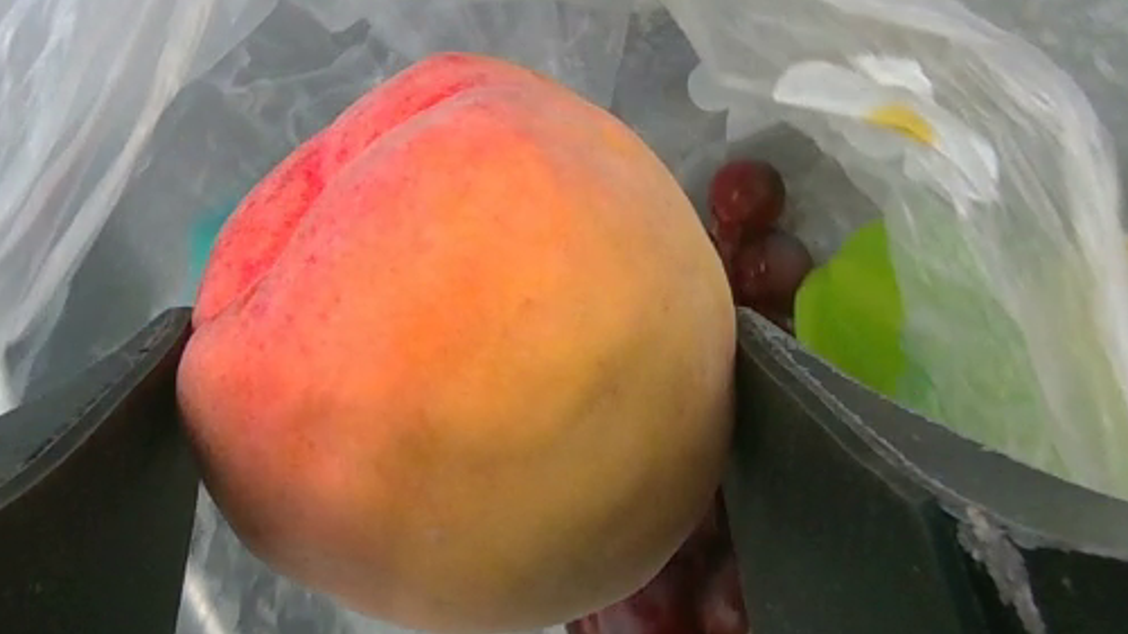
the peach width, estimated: 6.8 cm
